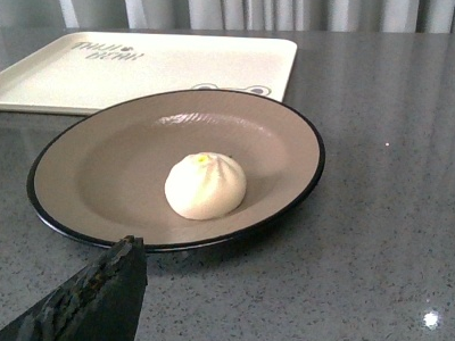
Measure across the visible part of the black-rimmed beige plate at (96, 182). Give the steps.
Physical size ≈ 21.1 cm
Opposite edges: (28, 187), (323, 154)
Size in pixels = √((323 - 28)² + (187 - 154)²) = 297 px
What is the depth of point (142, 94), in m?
0.557
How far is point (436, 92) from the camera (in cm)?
56.5
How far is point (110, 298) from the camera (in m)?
0.081
